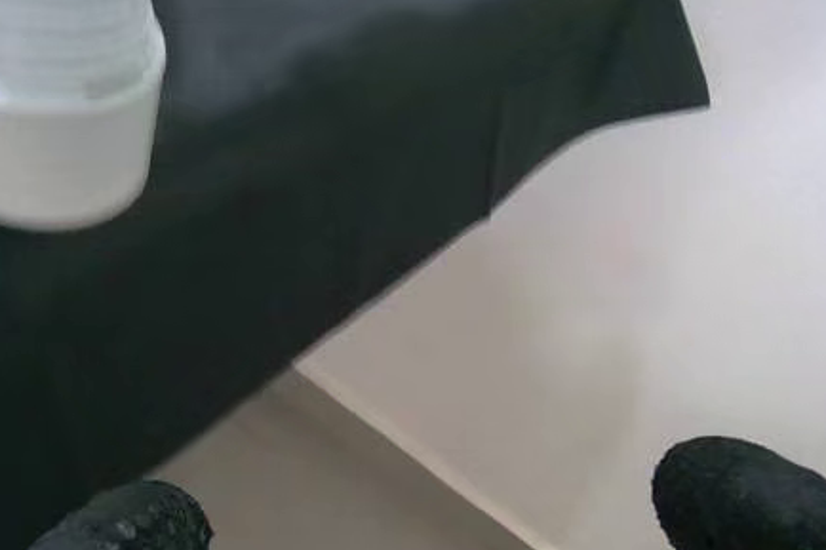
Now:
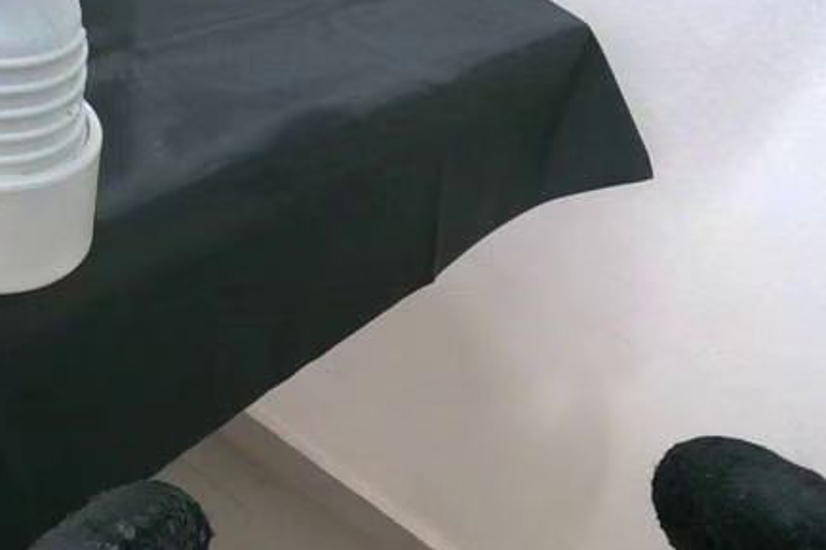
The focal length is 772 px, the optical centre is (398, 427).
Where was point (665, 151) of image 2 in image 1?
[719, 76]
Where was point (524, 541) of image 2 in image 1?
[542, 480]
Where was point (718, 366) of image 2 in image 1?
[757, 308]
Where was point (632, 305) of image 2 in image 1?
[672, 242]
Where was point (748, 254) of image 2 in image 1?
[801, 190]
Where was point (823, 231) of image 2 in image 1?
out of view
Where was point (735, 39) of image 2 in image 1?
out of view
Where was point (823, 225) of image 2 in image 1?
out of view
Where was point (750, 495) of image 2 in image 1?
on the gripper
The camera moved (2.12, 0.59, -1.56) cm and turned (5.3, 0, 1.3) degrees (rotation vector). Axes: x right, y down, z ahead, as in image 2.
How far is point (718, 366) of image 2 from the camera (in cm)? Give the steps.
Same point in image 1: (757, 308)
Lens distortion: small
Without the rotation = (757, 308) rotated by (-5.3, 0, -1.3) degrees = (751, 372)
Shift in x = 751 - 718 = 33 px
Pixels from centre = 751 - 398 = 353 px
Depth = (focal length · move right - pixels from centre · move ahead) / shift = (772 · 2.12 - 353 · (-1.56)) / 33 = (1636.64 - (-550.68)) / 33 = 2187.32 / 33 = 66.3 cm
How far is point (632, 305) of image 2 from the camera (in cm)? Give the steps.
Same point in image 1: (672, 242)
Lens distortion: small
Without the rotation = (672, 242) rotated by (-5.3, 0, -1.3) degrees = (664, 310)
Shift in x = 664 - 632 = 32 px
Pixels from centre = 664 - 398 = 266 px
Depth = (focal length · move right - pixels from centre · move ahead) / shift = (772 · 2.12 - 266 · (-1.56)) / 32 = (1636.64 - (-414.96)) / 32 = 2051.6 / 32 = 64.1 cm
